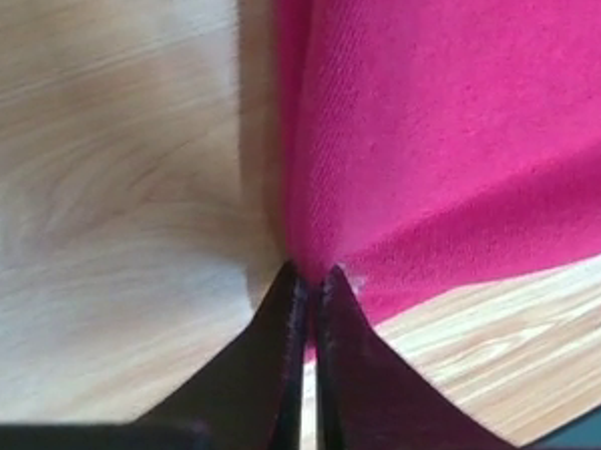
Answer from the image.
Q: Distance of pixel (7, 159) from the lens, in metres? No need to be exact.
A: about 0.11 metres
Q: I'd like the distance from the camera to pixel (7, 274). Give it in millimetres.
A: about 123 millimetres
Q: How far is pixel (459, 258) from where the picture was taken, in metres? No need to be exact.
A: about 0.16 metres
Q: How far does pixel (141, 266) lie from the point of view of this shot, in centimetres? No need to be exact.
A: about 13 centimetres
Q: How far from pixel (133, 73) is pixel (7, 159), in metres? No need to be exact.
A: about 0.02 metres
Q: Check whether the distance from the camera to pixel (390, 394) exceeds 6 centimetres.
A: yep
